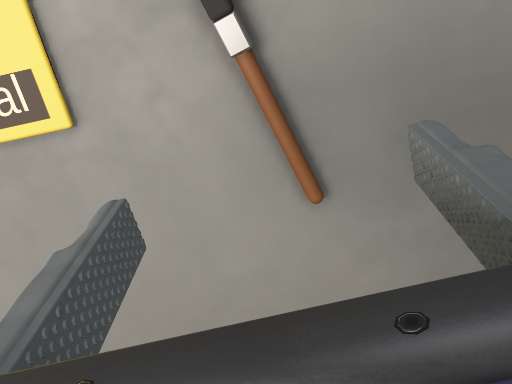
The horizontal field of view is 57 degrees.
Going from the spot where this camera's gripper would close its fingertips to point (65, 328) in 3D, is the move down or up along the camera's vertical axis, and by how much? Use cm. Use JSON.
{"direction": "down", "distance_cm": 3.7}

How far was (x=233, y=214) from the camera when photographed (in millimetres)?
358

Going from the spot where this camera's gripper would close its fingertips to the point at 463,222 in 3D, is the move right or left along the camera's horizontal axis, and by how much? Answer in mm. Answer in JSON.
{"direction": "right", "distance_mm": 54}

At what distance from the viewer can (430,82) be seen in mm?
317

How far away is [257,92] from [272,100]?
0.011 meters

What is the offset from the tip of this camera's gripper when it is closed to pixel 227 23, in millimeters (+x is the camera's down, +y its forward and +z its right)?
(-102, 104, -23)

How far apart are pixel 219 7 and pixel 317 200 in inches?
5.73

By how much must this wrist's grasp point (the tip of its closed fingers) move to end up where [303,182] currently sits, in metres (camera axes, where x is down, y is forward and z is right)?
(-0.006, 0.149, 0.028)

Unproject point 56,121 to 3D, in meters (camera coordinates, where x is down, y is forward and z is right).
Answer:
(-0.049, 0.326, -0.138)

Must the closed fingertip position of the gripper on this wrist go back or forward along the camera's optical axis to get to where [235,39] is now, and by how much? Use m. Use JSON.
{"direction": "forward", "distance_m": 0.107}

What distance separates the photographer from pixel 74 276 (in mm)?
136

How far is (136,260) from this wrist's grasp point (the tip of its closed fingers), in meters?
0.058

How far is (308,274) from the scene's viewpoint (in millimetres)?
377

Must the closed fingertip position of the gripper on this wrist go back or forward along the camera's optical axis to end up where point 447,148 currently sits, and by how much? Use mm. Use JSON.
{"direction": "back", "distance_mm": 42}

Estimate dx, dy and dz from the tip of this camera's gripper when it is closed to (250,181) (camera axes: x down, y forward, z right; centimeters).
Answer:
(-0.7, 16.1, -0.9)

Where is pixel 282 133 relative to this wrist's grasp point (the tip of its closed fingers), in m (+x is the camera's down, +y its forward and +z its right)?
(-0.039, 0.134, 0.013)

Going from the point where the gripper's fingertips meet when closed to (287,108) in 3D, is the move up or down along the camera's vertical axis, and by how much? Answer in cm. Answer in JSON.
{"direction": "up", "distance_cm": 5.7}

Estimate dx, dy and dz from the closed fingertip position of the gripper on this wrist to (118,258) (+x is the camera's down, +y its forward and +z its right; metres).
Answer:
(0.024, -0.020, -0.053)

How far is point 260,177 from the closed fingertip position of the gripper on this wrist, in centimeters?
16.0
